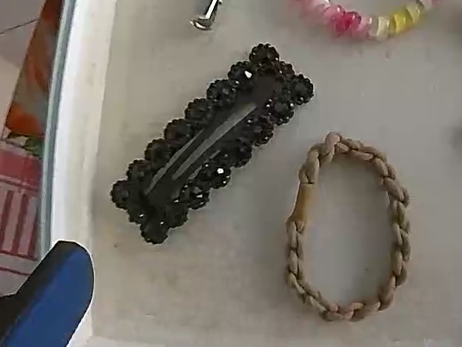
What does the black rhinestone barrette @ (192,160) measure across?
My estimate is 2.7 centimetres.
How long is the black rhinestone barrette @ (192,160) physically?
It comes to about 7.9 centimetres.
Q: distance between the white tray @ (196,319) and the black rhinestone barrette @ (192,160)?
About 5.8 centimetres.
